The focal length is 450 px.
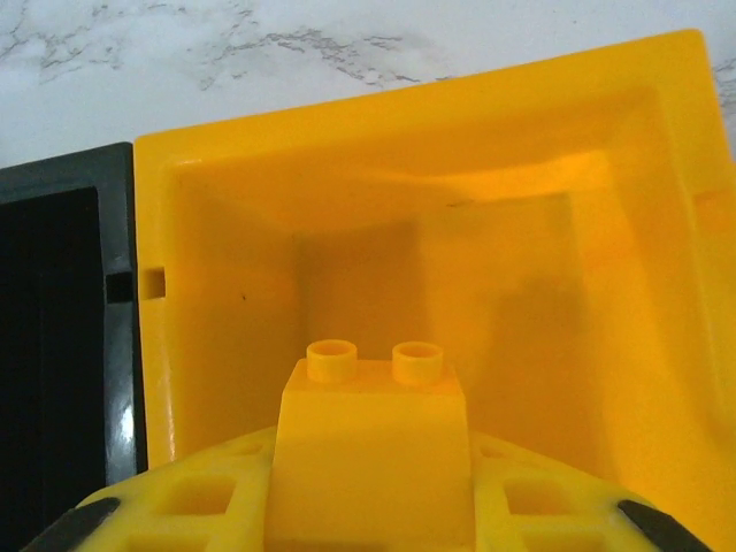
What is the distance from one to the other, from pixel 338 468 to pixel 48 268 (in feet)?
0.601

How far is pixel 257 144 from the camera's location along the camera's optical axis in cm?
10.3

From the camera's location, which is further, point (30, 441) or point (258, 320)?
point (30, 441)

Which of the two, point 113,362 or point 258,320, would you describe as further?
point 258,320

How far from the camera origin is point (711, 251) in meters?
0.081

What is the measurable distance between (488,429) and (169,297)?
0.364ft

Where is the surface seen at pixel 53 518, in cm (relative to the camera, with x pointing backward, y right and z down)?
(-18.2, -12.8, 9.7)

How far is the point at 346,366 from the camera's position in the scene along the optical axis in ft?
0.266

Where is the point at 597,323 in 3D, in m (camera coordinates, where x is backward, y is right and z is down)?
(-0.143, 0.073, 0.014)

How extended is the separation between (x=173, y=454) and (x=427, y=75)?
6.04 inches

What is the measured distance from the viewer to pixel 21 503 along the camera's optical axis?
0.175 meters

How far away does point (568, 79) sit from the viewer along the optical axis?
3.52 inches

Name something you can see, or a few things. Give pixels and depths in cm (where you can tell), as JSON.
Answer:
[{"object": "yellow-orange bin", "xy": [644, 230]}, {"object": "blocky yellow two-stud lego", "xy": [370, 450], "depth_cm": 7.1}]

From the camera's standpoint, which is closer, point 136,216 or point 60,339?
point 136,216

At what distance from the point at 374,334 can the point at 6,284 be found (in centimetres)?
15.0

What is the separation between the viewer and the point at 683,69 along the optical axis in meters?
0.083

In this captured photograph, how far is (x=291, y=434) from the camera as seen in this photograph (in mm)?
72

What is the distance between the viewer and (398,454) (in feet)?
0.231
